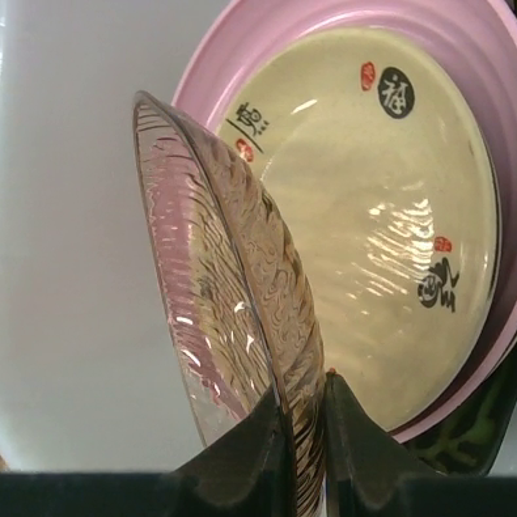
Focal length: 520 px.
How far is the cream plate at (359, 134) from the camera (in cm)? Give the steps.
Real size ≈ 13.2 cm
Opposite edges: (305, 37), (459, 367)
Size in pixels = √((459 - 305)² + (367 - 37)²) = 364 px
Distance from the camera = focal length × real size / size in pixels = 520 × 13.2 / 364 = 18.9 cm
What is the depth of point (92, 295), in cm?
31.9
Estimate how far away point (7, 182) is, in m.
0.265
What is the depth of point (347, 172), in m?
0.193
